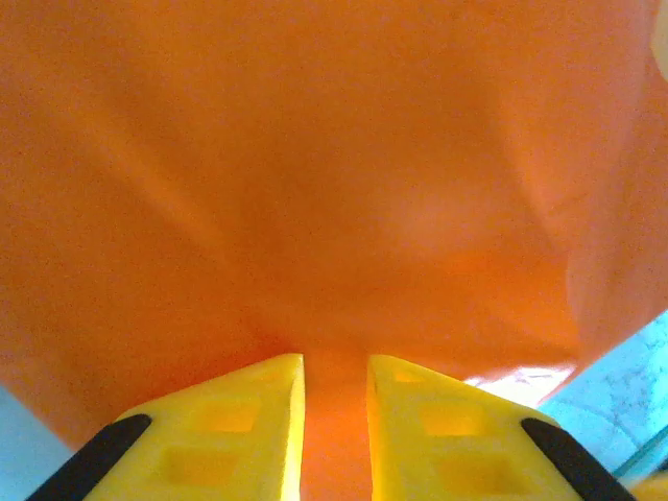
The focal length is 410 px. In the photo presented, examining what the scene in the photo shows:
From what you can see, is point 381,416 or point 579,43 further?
point 579,43

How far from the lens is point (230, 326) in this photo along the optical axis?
0.090 metres

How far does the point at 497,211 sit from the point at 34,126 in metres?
0.121

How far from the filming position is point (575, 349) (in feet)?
0.564

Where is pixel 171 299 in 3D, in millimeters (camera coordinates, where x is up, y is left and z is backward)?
(-10, 32, -82)

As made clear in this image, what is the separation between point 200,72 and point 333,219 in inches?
1.64

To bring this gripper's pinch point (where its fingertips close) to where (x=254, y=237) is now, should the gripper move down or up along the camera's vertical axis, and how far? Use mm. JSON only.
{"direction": "up", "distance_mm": 32}

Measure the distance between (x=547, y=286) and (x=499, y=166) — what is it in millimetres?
59

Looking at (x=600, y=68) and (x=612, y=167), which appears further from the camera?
(x=612, y=167)

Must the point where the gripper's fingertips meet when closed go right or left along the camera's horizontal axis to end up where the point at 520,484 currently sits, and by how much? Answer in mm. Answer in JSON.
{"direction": "right", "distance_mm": 23}

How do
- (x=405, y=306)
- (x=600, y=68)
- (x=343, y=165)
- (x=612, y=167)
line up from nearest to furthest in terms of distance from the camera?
1. (x=343, y=165)
2. (x=405, y=306)
3. (x=600, y=68)
4. (x=612, y=167)

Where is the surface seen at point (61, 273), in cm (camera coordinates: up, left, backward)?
(-0.4, 4.8, -7.2)

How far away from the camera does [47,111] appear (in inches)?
2.58

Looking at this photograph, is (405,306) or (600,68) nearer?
(405,306)

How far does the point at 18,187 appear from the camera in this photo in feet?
0.216

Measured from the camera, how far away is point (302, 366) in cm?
8.7

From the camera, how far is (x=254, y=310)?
92mm

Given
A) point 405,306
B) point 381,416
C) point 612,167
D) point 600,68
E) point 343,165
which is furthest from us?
point 612,167

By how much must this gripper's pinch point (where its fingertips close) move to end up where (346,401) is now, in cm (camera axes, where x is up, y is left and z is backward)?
(-1.2, -0.3, -1.7)

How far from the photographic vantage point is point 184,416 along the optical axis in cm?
6.5

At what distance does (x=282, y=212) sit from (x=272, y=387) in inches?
1.45

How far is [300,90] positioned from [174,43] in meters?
0.025

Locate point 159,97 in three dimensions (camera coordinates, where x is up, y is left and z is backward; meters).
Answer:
(0.027, 0.031, -0.073)

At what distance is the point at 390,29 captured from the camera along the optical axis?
92mm

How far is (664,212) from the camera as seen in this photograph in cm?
18.4

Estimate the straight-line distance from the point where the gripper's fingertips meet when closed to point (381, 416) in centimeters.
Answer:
2.6

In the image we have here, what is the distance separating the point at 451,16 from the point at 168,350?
10.1 cm
